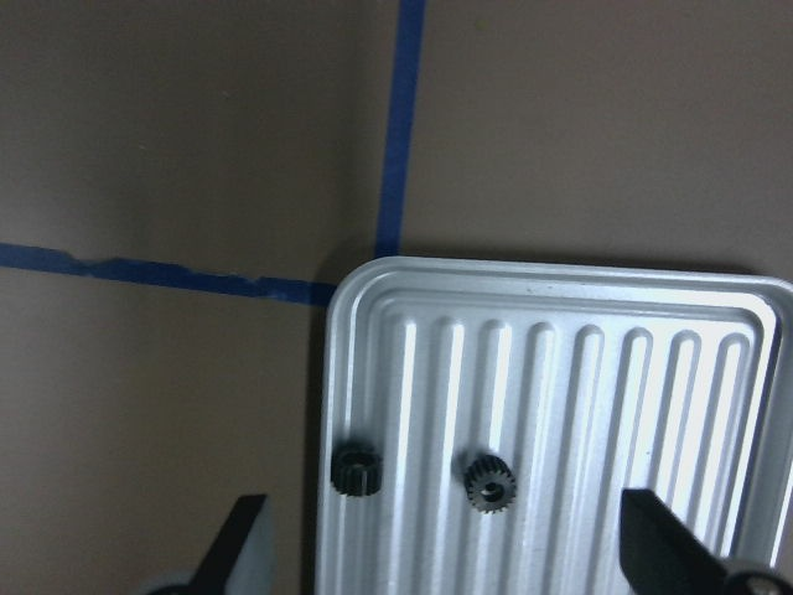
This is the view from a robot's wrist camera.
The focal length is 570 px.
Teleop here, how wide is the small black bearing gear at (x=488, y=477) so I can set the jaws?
21 millimetres
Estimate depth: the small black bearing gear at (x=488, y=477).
241 millimetres
